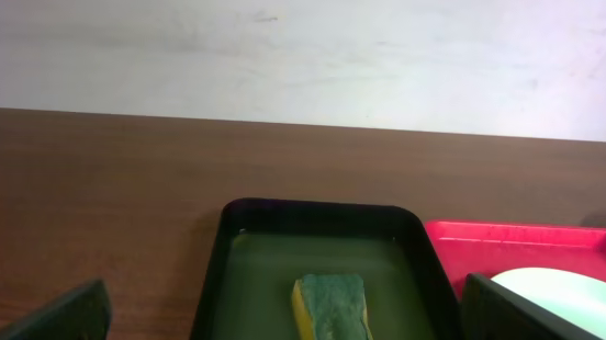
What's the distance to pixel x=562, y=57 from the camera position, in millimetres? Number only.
580

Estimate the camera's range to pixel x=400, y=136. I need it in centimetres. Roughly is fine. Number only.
61

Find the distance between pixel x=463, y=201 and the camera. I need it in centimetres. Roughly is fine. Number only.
45

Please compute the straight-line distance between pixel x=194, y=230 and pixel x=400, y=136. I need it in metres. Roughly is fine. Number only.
0.39

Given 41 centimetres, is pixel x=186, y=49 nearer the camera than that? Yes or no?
No

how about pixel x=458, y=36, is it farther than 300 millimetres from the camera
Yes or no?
Yes

